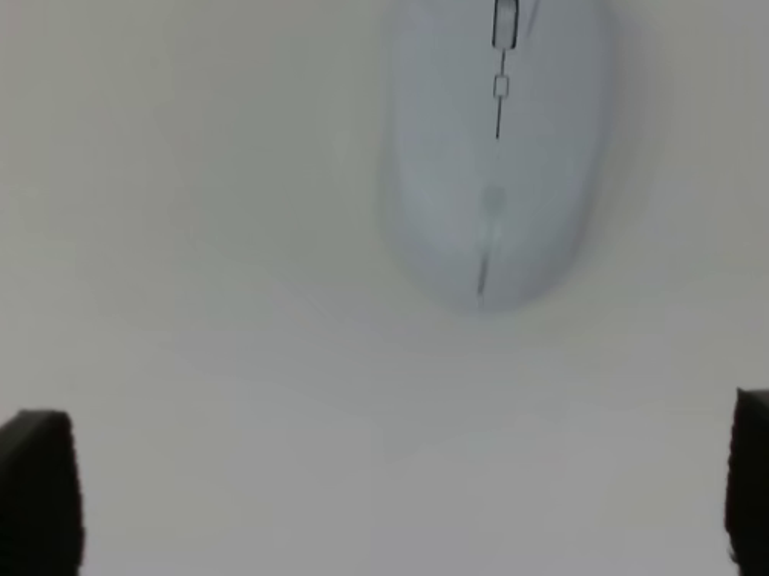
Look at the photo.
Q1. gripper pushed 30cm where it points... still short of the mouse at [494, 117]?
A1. No.

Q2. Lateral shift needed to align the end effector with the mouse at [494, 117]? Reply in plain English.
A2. 3.8cm right, approximately.

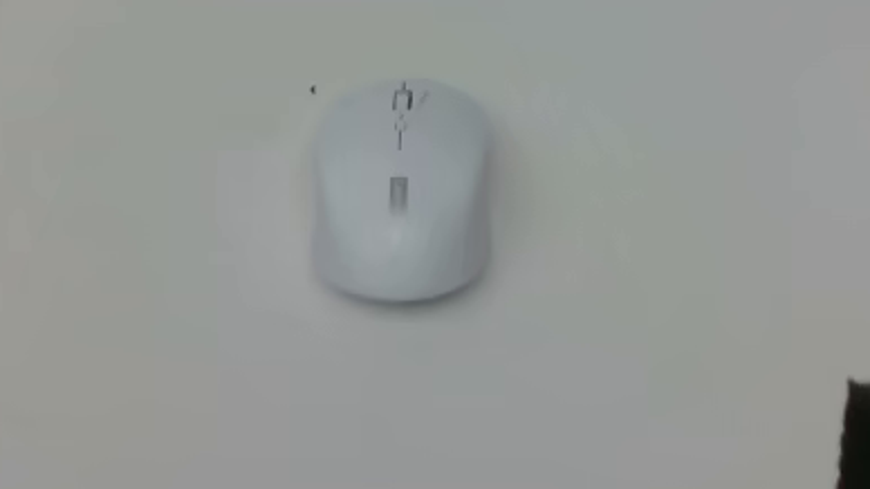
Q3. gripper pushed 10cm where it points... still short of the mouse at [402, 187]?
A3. Yes.

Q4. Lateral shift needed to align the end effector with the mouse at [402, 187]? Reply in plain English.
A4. 1.9cm right, approximately.

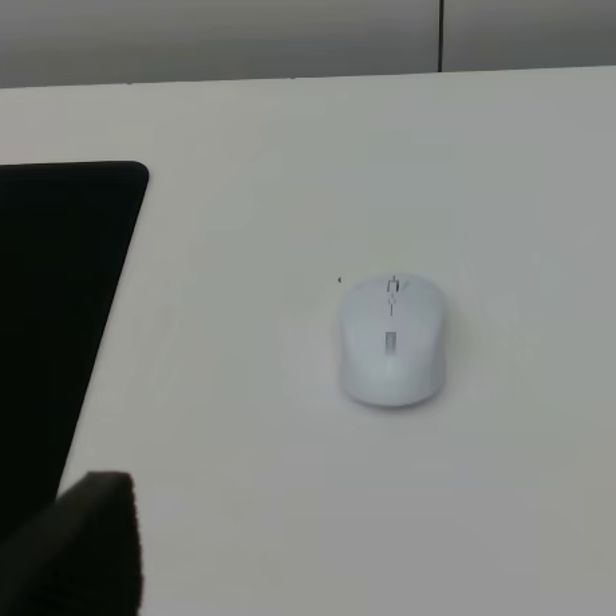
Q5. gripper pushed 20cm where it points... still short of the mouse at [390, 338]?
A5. Yes.

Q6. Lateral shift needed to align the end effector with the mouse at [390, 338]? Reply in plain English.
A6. 1.8cm right, approximately.

